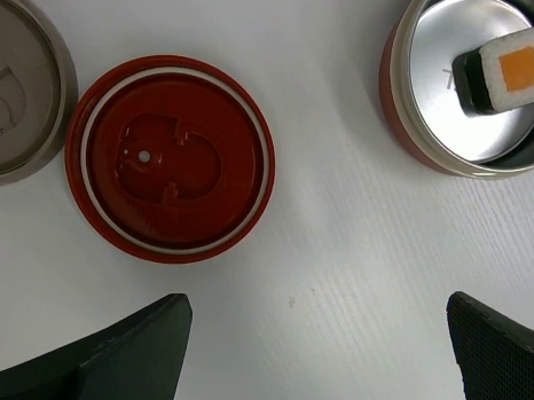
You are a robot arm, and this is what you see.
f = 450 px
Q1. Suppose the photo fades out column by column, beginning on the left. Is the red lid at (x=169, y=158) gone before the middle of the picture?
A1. Yes

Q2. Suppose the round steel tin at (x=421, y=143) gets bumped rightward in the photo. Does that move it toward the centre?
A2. No

